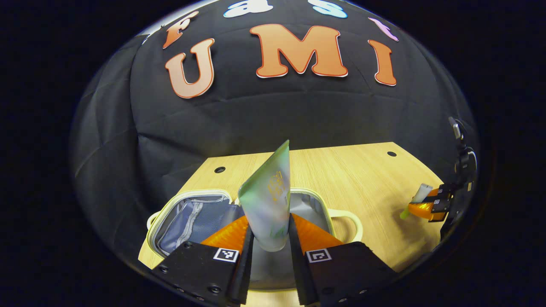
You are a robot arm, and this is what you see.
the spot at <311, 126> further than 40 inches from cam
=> no
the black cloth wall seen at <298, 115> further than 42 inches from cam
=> no
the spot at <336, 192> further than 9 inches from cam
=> yes
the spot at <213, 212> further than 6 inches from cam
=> yes
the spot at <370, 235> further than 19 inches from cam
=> no
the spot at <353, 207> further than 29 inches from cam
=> no
